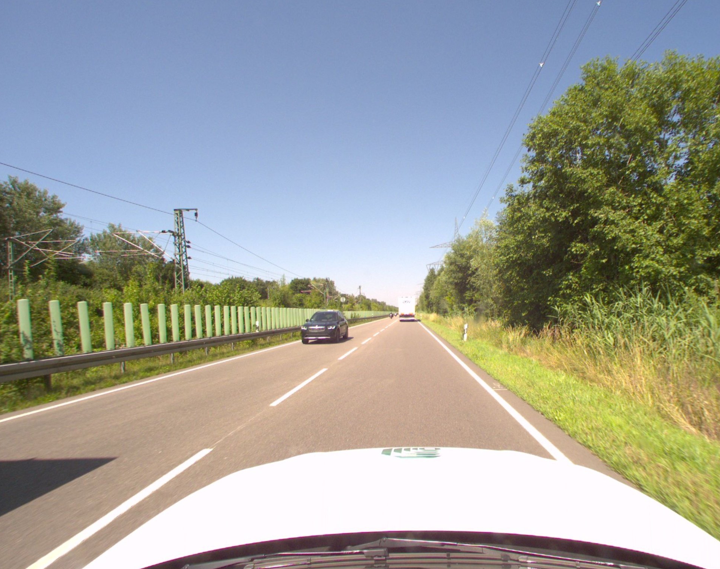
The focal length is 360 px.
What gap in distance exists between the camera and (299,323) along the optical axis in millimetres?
25899

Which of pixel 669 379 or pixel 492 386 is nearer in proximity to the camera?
pixel 669 379

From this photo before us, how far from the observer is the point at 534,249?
44.4ft

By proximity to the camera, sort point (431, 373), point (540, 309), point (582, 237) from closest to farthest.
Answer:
point (431, 373) < point (582, 237) < point (540, 309)

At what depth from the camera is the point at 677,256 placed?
8.46 metres

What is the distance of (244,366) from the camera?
440 inches

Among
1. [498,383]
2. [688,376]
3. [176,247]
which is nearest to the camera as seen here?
[688,376]

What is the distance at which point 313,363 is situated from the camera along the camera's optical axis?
11.3 metres

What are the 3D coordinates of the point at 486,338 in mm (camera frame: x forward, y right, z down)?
(17572, 6441, 2712)

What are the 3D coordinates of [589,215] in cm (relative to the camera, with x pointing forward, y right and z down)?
(1107, 744, -223)

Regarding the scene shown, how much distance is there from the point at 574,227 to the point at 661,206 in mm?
3148

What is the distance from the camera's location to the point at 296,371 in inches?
389

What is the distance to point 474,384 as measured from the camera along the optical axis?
728 centimetres

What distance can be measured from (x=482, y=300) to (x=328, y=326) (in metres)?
15.1

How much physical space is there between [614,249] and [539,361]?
13.0ft

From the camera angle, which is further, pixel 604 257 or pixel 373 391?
pixel 604 257

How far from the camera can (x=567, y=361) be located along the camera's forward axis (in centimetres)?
815

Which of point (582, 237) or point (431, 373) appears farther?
point (582, 237)

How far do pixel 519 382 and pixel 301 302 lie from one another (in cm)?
2990

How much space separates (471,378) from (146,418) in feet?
19.9

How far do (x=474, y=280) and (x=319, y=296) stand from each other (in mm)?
19760

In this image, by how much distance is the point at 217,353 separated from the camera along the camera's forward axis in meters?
14.8

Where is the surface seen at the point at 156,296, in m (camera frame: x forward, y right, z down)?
(17.94, -9.15, 0.63)
